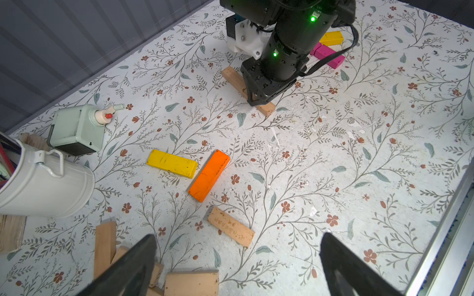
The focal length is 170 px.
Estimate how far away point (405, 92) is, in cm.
34.4
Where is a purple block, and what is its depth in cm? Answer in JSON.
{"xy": [323, 50], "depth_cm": 38.3}
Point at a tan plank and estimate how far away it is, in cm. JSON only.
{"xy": [241, 233], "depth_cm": 25.1}
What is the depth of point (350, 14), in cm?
17.4
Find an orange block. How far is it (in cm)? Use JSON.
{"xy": [208, 177], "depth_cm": 28.9}
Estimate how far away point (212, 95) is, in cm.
37.5
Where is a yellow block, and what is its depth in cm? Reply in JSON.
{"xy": [162, 160], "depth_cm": 30.5}
